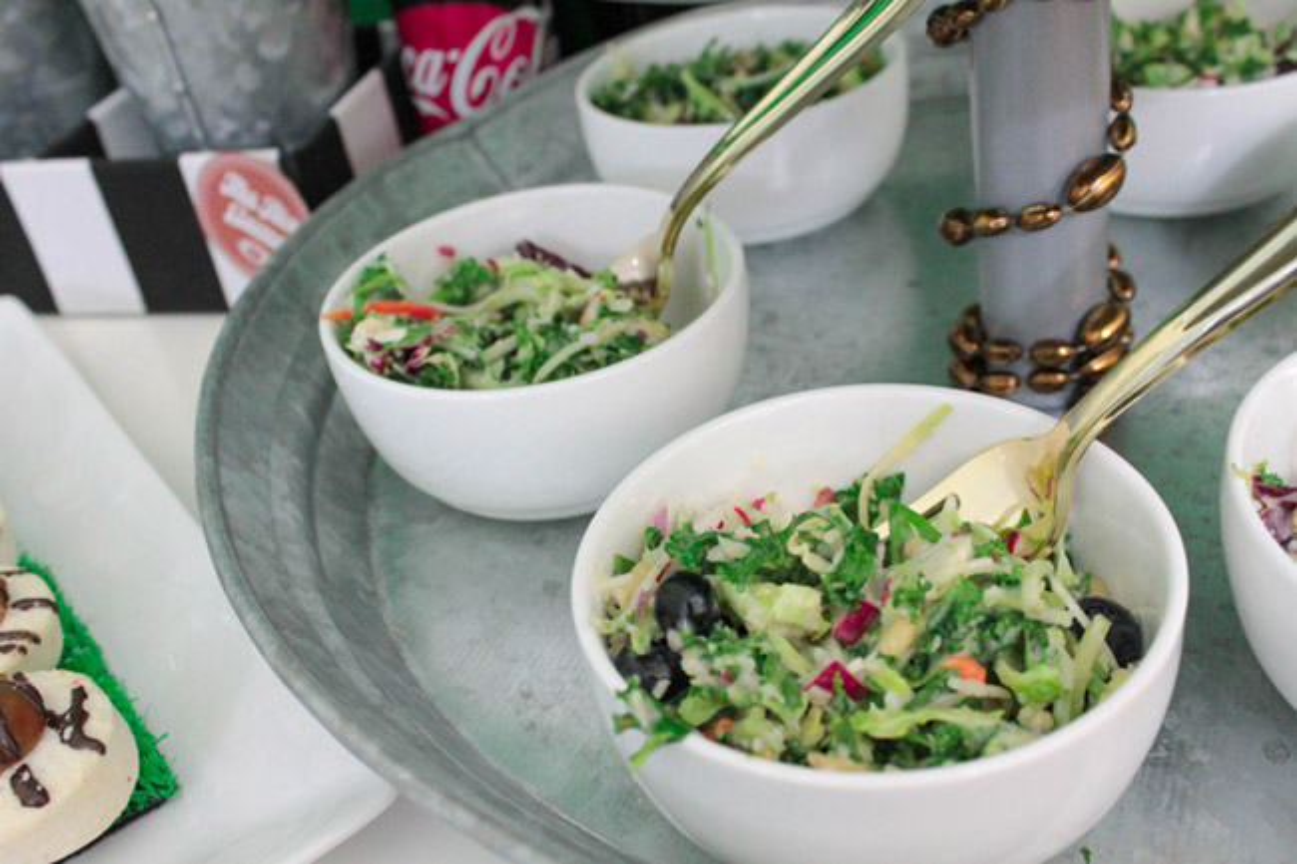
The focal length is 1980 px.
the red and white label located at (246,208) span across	4.0 cm
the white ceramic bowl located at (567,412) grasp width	10.7 cm
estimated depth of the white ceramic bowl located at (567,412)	50.3 cm
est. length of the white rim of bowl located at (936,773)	12.0 cm
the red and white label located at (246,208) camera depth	71.3 cm
